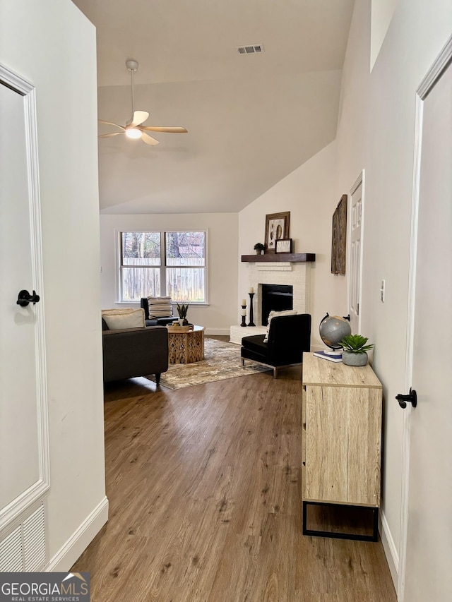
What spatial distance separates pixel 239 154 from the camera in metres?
6.53

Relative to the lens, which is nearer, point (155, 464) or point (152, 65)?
point (155, 464)

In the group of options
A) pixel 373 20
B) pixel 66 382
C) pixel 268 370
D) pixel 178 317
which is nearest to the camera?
pixel 66 382

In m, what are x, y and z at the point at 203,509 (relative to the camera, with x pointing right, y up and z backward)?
(-0.13, -1.18, -2.40)

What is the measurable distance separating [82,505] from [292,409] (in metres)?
2.45

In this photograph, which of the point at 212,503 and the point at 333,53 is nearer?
the point at 212,503

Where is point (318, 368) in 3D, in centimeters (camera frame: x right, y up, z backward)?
(51, -38, -237)

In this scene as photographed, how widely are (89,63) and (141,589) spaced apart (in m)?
2.41

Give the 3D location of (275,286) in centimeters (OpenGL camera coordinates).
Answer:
(89, 25, -763)

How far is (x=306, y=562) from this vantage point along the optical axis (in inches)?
77.5

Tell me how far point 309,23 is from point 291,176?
335 centimetres

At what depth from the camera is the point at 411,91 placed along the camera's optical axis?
1700mm

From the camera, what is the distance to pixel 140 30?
148 inches

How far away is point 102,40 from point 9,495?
393cm

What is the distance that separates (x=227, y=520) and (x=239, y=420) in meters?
1.50

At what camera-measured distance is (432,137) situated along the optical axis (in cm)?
140

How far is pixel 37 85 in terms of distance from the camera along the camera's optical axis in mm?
1634

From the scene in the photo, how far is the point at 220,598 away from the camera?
1.76 metres

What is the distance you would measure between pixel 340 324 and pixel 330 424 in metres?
0.68

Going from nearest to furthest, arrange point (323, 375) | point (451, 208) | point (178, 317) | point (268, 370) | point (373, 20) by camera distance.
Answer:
point (451, 208), point (323, 375), point (373, 20), point (268, 370), point (178, 317)

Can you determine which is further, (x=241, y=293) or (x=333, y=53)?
(x=241, y=293)

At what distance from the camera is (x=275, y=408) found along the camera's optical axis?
4.11 m

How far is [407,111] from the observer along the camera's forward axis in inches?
69.3
